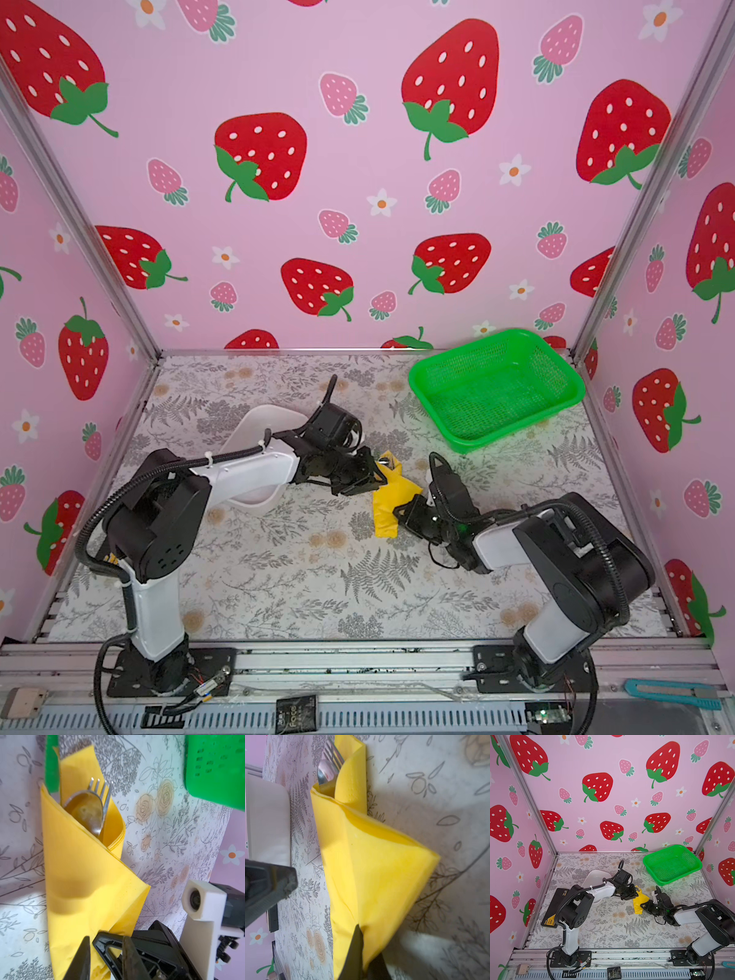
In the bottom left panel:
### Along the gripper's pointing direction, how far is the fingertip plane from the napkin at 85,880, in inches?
1 inch

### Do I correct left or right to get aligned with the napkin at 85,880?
Left

